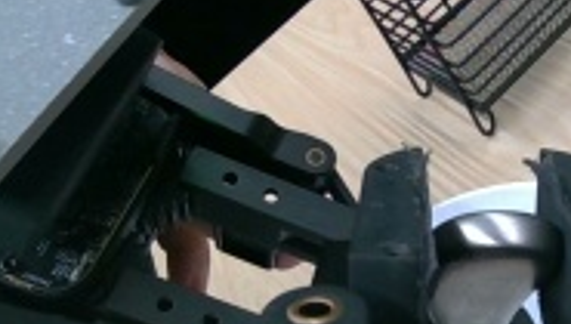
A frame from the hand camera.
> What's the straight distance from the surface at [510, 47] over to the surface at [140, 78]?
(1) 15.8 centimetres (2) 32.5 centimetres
2
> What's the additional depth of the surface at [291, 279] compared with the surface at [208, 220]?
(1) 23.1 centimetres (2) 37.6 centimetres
1
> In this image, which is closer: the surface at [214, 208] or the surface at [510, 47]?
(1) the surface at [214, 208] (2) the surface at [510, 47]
1
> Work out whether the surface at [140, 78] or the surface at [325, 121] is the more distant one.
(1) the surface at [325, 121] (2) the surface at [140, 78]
1
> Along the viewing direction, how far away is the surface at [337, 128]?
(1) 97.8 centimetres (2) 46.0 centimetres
2
